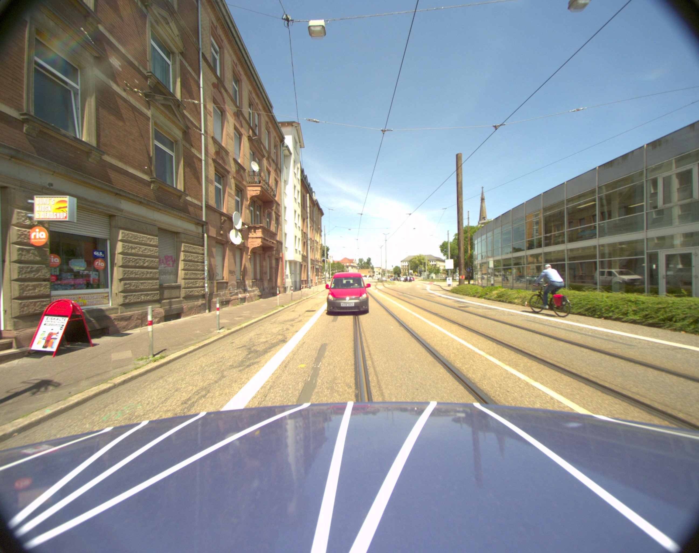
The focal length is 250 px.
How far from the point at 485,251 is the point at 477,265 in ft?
11.7

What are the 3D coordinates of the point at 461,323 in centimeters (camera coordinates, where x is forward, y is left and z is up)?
(820, -368, -148)

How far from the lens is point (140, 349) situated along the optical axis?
596 cm

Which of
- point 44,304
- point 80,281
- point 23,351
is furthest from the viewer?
point 80,281

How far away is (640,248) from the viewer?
1222 centimetres

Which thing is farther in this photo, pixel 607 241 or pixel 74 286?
pixel 607 241

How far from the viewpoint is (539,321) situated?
8425mm

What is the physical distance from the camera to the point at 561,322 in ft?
26.6

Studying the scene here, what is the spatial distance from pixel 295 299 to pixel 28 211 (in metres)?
14.0

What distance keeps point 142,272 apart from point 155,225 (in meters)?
1.67

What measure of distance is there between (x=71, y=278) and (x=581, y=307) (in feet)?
46.1

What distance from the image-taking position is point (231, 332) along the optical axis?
7.82 meters

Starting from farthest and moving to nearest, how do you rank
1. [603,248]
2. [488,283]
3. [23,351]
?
[488,283], [603,248], [23,351]

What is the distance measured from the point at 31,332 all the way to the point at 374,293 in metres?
20.0

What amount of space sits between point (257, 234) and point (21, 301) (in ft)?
37.0

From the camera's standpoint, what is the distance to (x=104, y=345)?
20.3 ft

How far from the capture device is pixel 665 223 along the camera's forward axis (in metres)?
10.3

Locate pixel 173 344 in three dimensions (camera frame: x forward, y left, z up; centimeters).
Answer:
(632, 456, -168)

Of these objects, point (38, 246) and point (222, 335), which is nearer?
point (38, 246)

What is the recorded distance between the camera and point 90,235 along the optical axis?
642 cm

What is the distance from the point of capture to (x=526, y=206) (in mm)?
19206

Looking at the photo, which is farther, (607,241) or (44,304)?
(607,241)

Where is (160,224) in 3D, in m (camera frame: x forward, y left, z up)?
(8.54, 6.62, 1.90)
